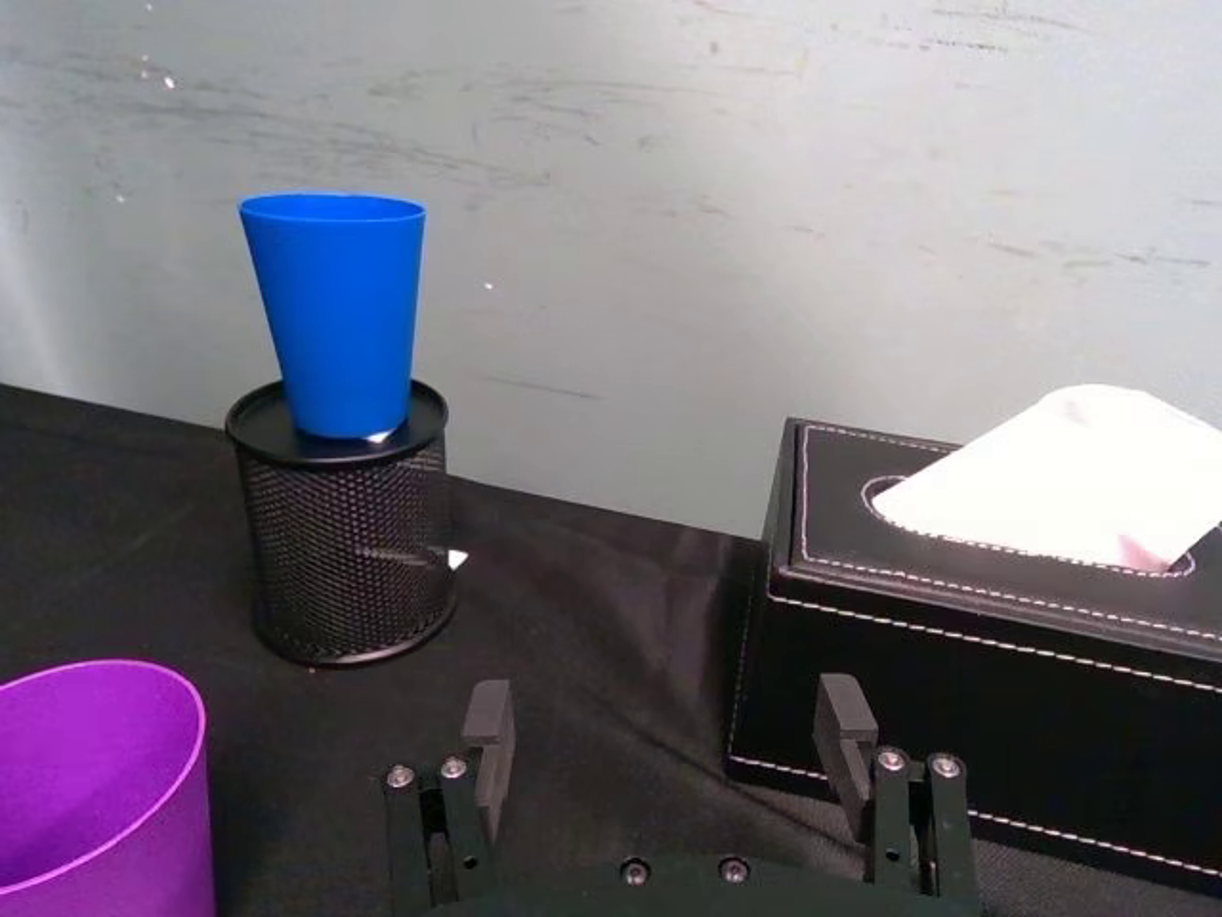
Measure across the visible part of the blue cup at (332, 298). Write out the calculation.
True span: about 9.5 cm
Opposite edges: (332, 193), (332, 436)
Apparent span = 436 - 193 = 243 px
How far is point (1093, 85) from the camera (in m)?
0.497
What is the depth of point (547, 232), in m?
0.647
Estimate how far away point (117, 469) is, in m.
0.430
